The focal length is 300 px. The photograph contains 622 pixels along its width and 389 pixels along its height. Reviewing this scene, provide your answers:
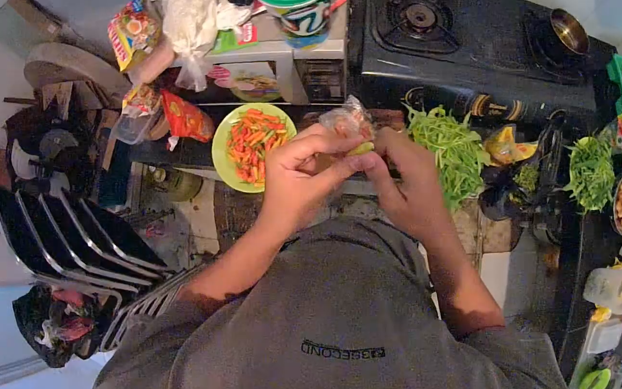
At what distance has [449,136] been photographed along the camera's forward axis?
565 millimetres

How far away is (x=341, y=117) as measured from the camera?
0.676 meters

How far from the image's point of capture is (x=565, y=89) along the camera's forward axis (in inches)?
20.94

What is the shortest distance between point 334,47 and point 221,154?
0.396 metres

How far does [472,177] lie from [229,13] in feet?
1.967

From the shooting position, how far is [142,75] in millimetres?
482

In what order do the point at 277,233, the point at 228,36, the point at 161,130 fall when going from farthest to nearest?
the point at 161,130, the point at 228,36, the point at 277,233

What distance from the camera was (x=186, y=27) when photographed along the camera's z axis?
1.377 ft

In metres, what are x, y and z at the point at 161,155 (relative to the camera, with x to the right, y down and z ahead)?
(-0.752, -0.173, 1.340)

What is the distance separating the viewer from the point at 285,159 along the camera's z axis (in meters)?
0.290

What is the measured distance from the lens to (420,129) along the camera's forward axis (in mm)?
585

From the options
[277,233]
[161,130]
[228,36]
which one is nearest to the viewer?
[277,233]

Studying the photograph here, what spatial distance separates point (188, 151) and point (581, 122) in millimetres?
1615

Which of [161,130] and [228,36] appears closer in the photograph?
[228,36]

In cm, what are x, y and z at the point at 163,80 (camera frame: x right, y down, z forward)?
(-42.6, -30.4, 71.9)

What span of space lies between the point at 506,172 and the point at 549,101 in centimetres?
22.9

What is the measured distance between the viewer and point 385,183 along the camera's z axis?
279mm

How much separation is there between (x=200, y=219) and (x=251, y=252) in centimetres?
138.5

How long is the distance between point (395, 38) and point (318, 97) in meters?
0.237

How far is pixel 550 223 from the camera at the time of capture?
109.5 cm

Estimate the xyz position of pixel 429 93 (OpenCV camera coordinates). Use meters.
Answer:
(0.272, -0.230, 0.620)
